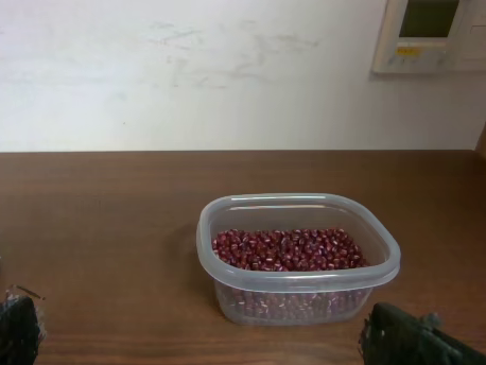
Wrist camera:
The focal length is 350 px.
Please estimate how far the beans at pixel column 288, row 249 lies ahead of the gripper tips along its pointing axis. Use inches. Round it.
It's 8in.
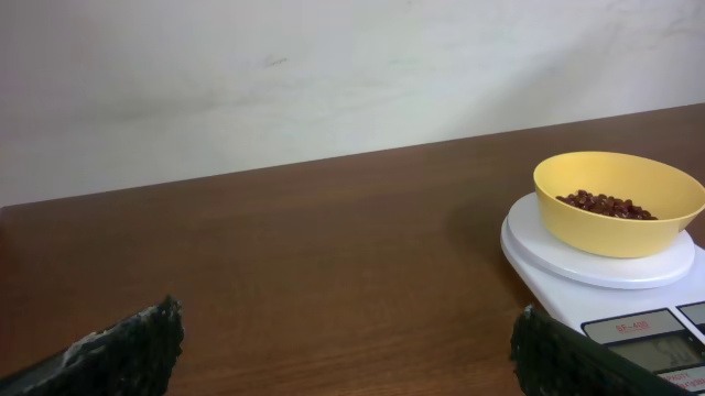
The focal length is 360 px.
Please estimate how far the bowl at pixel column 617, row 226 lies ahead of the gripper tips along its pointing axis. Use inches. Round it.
It's 6in.
